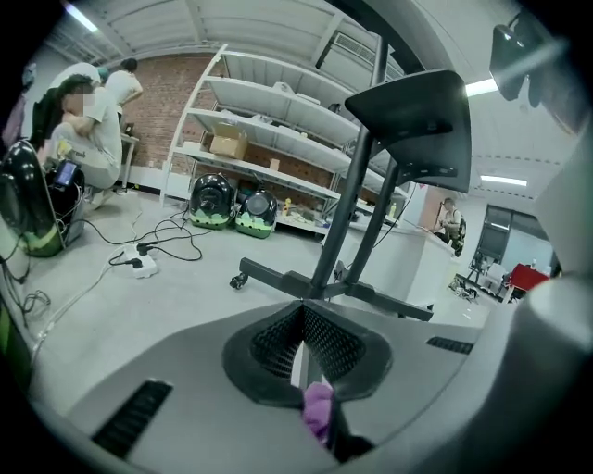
**Tell me how far into the scene point column 358, row 295 sits, measured from the camera. In m, please. Tell me briefly.**
About 0.52 m.

**What's the camera's distance to point column 311, row 179? In m, please. Answer in a sentence.**
It's about 1.99 m away.

**I wonder if point column 267, row 261 is further away from the camera than point column 294, row 201.**
no

**What's the distance from my viewpoint to point column 339, row 205? In m, please. Answer in a sentence.**
I'd estimate 0.37 m.

